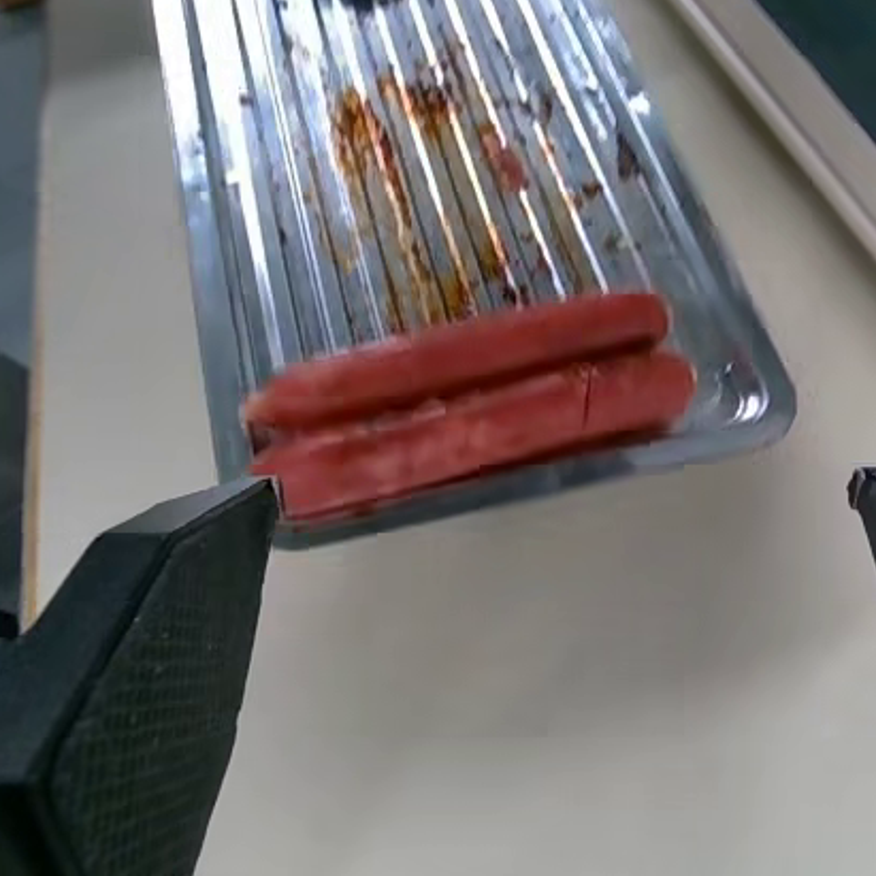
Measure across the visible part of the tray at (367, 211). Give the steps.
Physical size ≈ 15.9 cm
Edge pixels: (190, 238), (677, 166)
Size in the image = √((677 - 190)² + (238 - 166)²) = 492 px
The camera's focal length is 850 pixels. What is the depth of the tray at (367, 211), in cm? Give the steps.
Depth = focal length × physical size / size in the image = 850 × 15.9 / 492 = 27.5 cm
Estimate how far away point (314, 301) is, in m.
0.242
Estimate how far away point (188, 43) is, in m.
0.286
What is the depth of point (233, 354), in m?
0.222
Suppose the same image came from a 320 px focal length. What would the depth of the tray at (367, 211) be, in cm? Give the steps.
Depth = focal length × physical size / size in the image = 320 × 15.9 / 492 = 10.3 cm
